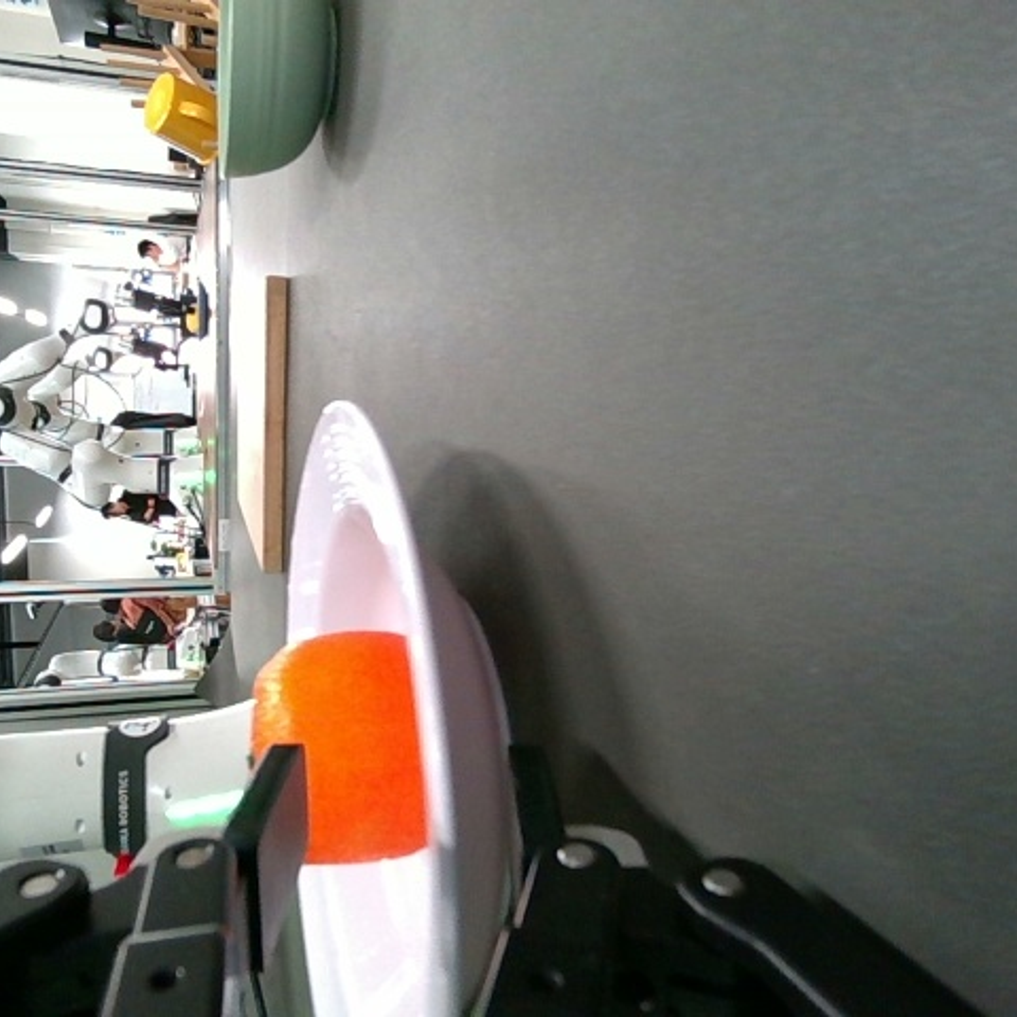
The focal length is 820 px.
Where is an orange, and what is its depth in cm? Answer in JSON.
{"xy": [350, 746], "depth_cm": 18.8}
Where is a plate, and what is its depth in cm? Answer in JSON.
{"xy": [471, 732], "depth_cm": 15.7}
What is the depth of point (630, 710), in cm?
15.1
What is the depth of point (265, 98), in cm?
41.2
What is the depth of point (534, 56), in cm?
19.0
